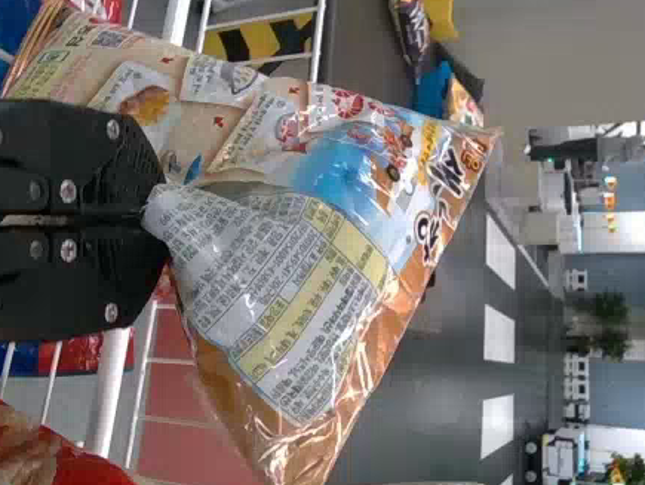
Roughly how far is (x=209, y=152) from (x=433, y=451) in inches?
161.95

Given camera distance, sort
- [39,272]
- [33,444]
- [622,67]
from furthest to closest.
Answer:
[622,67] → [33,444] → [39,272]

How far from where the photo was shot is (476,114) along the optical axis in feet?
4.442

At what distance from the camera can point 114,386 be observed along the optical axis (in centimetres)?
30.4

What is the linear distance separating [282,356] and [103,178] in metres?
0.060

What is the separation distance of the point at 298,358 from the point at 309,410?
0.045 ft

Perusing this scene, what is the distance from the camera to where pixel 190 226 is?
0.480 ft

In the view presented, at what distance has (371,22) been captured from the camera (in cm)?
109.8

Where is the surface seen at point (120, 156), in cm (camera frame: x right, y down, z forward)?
(-4.9, -2.1, 14.7)

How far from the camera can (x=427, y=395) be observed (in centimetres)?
388.2

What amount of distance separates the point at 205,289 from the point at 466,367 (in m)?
4.791

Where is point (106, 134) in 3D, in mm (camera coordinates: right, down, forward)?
(-51, -26, 141)

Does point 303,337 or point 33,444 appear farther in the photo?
point 33,444

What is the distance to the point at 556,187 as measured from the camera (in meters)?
6.219

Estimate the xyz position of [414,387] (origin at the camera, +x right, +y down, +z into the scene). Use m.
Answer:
(0.581, 0.919, 3.699)

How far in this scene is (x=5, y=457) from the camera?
8.61 inches

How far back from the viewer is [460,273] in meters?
4.617

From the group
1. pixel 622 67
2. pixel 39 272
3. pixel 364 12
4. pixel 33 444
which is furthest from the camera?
pixel 622 67

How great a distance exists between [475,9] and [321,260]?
1.497 m

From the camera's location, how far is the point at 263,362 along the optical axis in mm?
140

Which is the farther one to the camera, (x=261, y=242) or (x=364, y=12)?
(x=364, y=12)

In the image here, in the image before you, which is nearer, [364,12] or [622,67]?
[364,12]
